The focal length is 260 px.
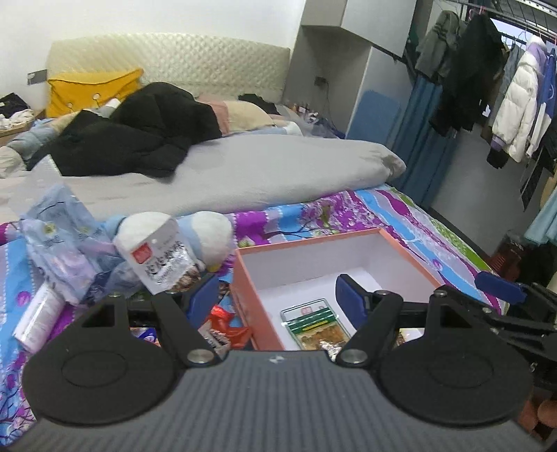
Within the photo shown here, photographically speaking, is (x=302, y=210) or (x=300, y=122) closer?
(x=302, y=210)

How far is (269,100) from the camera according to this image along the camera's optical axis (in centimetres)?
190.7

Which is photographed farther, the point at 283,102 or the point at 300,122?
the point at 283,102

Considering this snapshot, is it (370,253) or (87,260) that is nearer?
(87,260)

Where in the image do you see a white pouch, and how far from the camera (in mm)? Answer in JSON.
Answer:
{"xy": [164, 264], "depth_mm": 413}

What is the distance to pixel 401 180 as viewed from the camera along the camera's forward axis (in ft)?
7.882

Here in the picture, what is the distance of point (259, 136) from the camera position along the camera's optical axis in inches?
39.12

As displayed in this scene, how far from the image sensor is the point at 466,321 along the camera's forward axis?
6.7 cm

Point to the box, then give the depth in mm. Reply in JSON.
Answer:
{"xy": [244, 289], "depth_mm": 378}

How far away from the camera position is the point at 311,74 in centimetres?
196.4

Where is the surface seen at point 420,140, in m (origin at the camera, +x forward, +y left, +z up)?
(2.118, -1.350, 0.739)

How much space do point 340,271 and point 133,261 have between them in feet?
1.395

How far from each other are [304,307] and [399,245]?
0.767ft

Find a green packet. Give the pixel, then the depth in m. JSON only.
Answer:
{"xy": [313, 323], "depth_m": 0.438}

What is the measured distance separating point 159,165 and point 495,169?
7.916 feet

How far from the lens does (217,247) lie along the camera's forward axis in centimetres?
46.1

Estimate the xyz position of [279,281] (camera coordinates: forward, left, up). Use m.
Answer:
(0.498, -0.003, -0.122)

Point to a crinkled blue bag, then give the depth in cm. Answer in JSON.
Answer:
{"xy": [59, 240], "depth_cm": 34.0}

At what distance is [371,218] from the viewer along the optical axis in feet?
2.564

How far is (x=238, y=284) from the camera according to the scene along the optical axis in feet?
1.335

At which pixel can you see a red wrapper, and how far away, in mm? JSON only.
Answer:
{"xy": [226, 327], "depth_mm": 387}

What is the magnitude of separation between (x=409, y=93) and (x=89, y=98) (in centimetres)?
258.4
